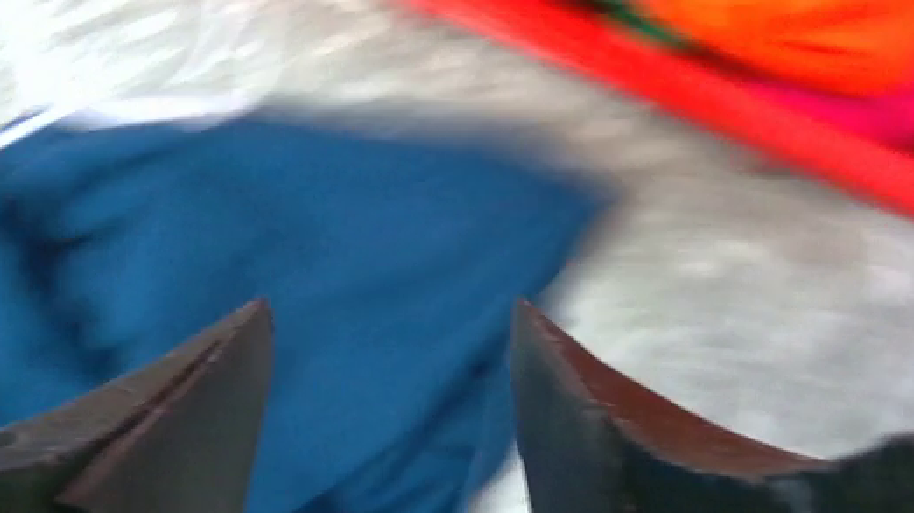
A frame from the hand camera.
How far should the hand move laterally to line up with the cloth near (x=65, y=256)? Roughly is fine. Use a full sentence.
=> The arm's lateral step to align the jaws with the cloth near (x=65, y=256) is 138 mm to the left.
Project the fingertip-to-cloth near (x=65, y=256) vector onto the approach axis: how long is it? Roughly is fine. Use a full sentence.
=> The axial distance from the jaws to the cloth near (x=65, y=256) is 91 mm.
